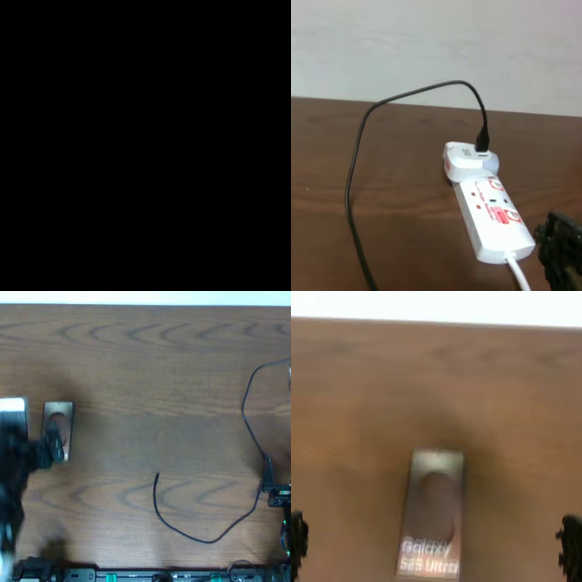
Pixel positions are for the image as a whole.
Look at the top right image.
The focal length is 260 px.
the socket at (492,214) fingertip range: 237mm.
